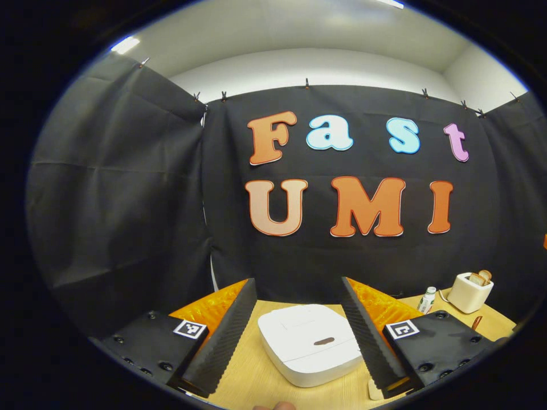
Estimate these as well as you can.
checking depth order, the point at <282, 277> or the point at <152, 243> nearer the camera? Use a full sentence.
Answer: Between the point at <282, 277> and the point at <152, 243>, the one that comes first in depth is the point at <152, 243>.
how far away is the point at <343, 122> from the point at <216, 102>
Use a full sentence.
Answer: The straight-line distance between the point at <216, 102> and the point at <343, 122> is 35.0 inches.
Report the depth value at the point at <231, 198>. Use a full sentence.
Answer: From the viewpoint of this photo, the point at <231, 198> is 40.6 inches away.
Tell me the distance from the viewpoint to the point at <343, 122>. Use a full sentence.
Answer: Along the camera's viewing axis, the point at <343, 122> is 31.9 inches out.
